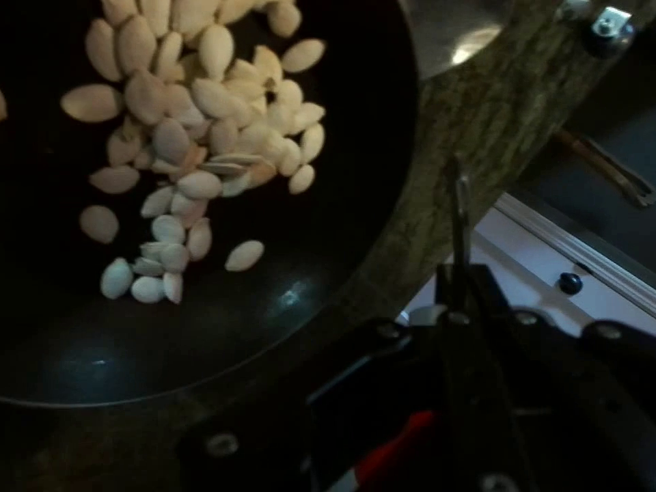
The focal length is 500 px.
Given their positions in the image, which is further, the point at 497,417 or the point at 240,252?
the point at 240,252

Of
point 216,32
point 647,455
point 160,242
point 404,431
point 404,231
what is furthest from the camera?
point 404,231

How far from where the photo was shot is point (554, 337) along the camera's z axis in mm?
116

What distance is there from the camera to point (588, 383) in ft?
0.297

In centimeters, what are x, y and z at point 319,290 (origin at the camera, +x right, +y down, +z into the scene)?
(-0.4, 2.4, 27.1)

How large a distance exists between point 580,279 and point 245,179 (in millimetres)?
1592

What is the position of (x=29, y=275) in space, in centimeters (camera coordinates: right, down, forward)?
(-11.6, 1.1, 20.6)

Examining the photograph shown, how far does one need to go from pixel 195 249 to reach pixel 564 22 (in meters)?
0.308

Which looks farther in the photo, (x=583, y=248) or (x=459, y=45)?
(x=583, y=248)

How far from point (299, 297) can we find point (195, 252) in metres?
0.059

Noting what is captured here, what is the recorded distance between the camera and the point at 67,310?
220mm

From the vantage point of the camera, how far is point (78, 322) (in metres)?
0.223

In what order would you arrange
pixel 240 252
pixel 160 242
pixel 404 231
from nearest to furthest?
1. pixel 160 242
2. pixel 240 252
3. pixel 404 231

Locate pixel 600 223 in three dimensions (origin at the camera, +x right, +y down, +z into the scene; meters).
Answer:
(1.028, -0.084, 1.812)

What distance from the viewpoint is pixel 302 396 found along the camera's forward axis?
97 millimetres

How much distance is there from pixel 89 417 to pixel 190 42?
0.761 feet

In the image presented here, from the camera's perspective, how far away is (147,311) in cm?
24.9

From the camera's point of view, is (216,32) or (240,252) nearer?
(216,32)

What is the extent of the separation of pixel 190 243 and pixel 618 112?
2.197m

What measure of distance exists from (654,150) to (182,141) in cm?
215.9

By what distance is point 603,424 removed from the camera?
0.079 meters

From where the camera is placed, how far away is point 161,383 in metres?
0.234

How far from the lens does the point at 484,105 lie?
1.172 feet
